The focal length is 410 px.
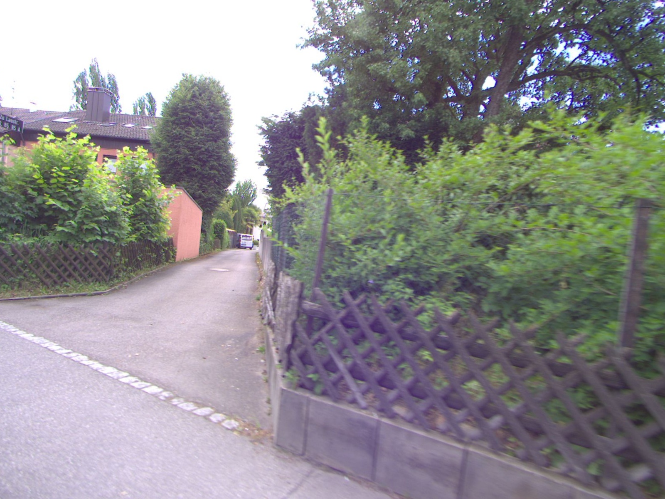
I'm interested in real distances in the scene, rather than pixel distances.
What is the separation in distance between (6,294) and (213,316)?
3.44 metres

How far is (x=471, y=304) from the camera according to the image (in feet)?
10.5

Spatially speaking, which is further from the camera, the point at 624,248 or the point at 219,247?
the point at 219,247

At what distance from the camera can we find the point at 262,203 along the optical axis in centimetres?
6799

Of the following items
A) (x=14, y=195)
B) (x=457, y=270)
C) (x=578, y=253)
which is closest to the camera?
(x=578, y=253)

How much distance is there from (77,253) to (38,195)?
1313 mm

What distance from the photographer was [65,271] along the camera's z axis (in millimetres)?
7737

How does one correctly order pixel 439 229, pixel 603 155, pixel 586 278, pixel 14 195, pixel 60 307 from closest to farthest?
pixel 603 155, pixel 586 278, pixel 439 229, pixel 60 307, pixel 14 195

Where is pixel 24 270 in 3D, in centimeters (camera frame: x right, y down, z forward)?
(-539, 36, 700)

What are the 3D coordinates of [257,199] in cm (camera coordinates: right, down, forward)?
(-1263, -805, 6846)

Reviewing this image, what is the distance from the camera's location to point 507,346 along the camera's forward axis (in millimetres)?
2960

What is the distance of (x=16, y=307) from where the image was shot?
6.15 meters

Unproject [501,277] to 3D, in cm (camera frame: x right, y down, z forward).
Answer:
(127, 21, 314)

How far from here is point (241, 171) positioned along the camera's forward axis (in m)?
24.0

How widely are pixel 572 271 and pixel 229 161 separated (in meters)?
23.2

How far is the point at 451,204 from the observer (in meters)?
4.70

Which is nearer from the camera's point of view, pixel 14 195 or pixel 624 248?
pixel 624 248

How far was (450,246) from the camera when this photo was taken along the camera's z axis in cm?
358

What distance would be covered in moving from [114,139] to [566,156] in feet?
93.9

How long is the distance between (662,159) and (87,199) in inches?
372

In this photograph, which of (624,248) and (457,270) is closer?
(624,248)

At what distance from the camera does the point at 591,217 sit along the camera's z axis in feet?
9.97

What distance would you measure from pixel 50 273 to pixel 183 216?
7934mm
